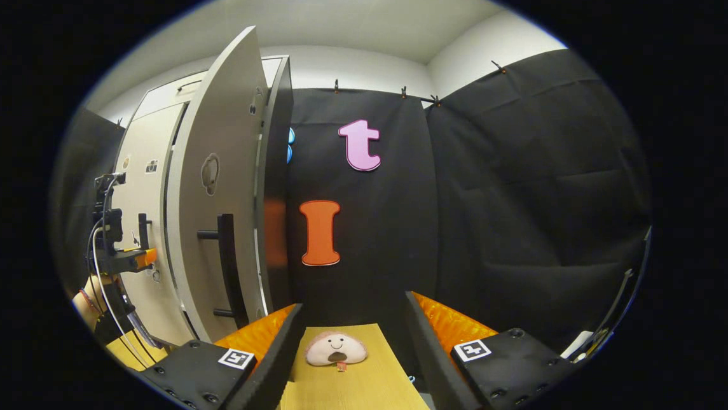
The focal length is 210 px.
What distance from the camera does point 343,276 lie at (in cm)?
79.0

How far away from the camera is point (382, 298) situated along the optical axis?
2.655 ft

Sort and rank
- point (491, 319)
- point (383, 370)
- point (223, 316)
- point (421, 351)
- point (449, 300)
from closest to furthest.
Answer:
1. point (421, 351)
2. point (223, 316)
3. point (383, 370)
4. point (491, 319)
5. point (449, 300)

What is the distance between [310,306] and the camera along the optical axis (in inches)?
29.58

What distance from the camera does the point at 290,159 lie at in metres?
0.786

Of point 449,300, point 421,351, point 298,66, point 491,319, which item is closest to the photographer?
point 421,351

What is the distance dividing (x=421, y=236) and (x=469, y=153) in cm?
49.1

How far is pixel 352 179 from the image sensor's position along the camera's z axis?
2.745 ft

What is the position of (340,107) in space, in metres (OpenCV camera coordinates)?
(-0.103, -0.527, 0.868)

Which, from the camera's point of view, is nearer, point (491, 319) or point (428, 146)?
point (491, 319)

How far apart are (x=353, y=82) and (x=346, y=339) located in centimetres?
157.5

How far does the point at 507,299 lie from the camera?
59.7cm

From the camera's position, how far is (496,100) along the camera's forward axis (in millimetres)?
657

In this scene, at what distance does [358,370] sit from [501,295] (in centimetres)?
64.6

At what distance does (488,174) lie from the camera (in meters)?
0.750

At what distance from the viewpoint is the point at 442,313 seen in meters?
0.107

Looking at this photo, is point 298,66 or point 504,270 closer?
point 504,270

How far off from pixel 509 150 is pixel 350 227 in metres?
0.765

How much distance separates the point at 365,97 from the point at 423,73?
44.42 inches

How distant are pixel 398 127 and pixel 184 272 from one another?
0.994 m

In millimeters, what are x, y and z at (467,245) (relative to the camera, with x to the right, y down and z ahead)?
(471, 199, 824)

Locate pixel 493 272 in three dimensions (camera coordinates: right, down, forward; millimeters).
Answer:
(552, 309, 690)

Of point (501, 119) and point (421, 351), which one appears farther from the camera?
point (501, 119)
